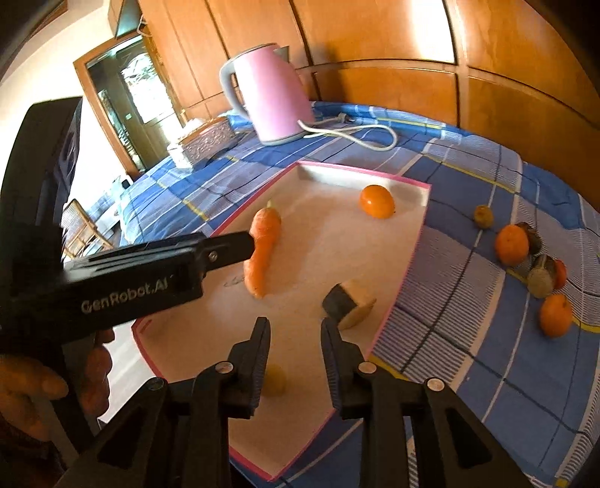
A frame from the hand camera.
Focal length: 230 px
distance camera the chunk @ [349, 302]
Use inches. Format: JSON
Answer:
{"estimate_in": 5.8}
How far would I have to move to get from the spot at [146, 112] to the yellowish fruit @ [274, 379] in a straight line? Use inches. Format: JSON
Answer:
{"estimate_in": 168.6}
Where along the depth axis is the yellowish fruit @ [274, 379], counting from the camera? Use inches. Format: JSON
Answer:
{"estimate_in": 5.8}
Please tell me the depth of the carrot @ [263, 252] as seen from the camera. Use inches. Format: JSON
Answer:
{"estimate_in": 8.4}
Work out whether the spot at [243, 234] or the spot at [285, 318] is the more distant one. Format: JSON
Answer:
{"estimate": "spot at [285, 318]"}
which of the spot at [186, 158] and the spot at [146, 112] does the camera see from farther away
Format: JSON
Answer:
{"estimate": "spot at [146, 112]"}
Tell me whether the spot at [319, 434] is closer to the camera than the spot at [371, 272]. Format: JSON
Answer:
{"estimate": true}
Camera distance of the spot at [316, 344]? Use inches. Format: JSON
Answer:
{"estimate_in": 6.4}
